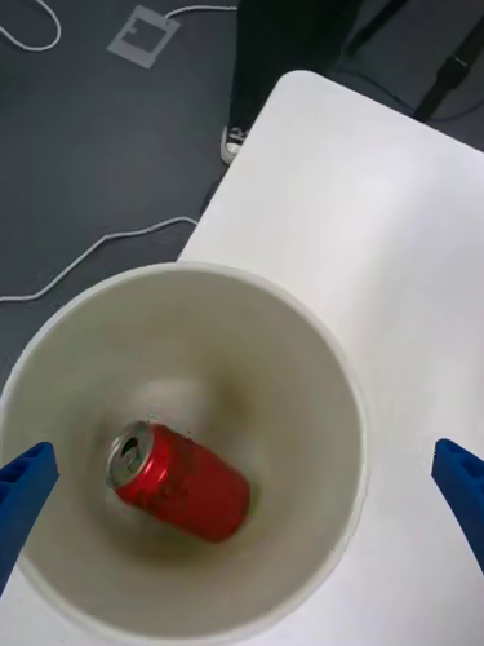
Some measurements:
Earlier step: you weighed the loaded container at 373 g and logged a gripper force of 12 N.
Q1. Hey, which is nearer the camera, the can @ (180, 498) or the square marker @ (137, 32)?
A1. The can

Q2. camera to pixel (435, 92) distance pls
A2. Approx. 105.2 cm

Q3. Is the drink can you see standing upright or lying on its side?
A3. The drink can is lying on its side.

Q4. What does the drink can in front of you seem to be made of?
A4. It seems to be made of metal.

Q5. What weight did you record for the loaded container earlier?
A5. I recorded a weight of 373 g for the loaded container.

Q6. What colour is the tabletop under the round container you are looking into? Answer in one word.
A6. White

